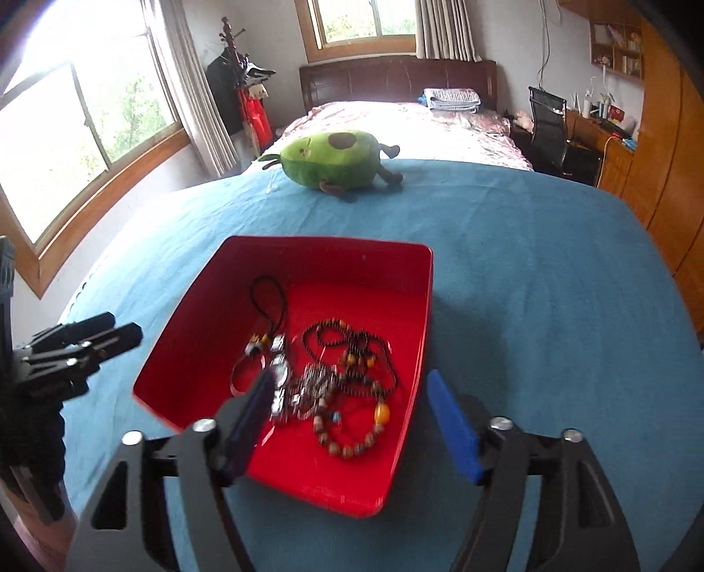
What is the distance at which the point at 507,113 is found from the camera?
1.78 meters

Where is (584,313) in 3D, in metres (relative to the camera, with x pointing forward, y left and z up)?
(0.235, -0.279, -0.017)

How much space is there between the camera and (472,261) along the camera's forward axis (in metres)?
0.31

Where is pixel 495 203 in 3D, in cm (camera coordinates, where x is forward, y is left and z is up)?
(38.1, -23.7, 16.0)

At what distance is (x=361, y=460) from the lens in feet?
0.64

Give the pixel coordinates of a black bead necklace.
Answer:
(347, 334)

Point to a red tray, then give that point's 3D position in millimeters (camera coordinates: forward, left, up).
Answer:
[352, 260], at (288, -1, 42)

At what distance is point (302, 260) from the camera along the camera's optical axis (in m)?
0.31

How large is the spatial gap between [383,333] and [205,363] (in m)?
0.21

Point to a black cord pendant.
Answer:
(284, 303)

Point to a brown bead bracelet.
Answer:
(352, 440)

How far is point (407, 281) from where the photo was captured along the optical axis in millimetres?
284

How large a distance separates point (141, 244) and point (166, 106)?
1683 mm

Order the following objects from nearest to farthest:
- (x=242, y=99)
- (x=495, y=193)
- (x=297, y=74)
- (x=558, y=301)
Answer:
(x=558, y=301)
(x=495, y=193)
(x=242, y=99)
(x=297, y=74)

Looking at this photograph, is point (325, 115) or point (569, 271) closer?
point (569, 271)

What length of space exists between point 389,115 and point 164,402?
2.13 meters

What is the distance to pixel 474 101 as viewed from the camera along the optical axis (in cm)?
149.2

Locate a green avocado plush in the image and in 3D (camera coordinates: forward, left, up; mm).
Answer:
(332,159), at (405, 31, 233)

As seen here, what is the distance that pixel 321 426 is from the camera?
21.4 centimetres

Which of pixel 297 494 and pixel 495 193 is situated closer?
pixel 297 494

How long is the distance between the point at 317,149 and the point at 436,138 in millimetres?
1348

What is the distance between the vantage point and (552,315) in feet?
0.80

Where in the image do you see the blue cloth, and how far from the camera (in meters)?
[549,286], 0.268 meters
